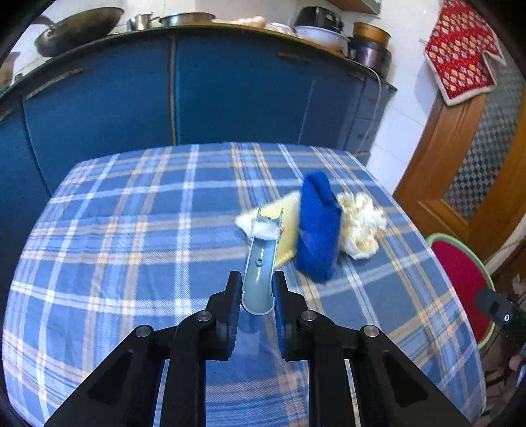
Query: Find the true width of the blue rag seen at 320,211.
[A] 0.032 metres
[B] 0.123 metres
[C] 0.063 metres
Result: A
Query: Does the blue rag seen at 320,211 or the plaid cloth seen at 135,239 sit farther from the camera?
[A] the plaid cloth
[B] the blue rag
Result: A
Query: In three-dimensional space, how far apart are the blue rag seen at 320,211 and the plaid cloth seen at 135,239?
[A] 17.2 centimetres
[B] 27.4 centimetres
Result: A
